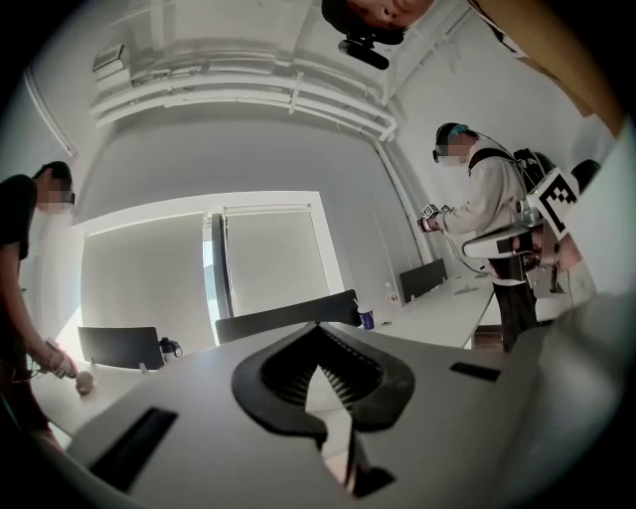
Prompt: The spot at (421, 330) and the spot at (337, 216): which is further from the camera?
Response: The spot at (337, 216).

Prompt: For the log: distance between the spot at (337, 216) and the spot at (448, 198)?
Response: 1.571 meters.

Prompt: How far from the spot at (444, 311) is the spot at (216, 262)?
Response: 1.475 meters.

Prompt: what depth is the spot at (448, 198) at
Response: 1.468 meters.

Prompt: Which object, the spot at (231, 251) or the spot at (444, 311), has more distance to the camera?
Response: The spot at (231, 251).

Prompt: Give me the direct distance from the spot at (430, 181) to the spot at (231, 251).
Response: 2.419 meters.

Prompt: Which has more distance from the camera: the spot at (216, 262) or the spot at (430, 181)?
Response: The spot at (430, 181).

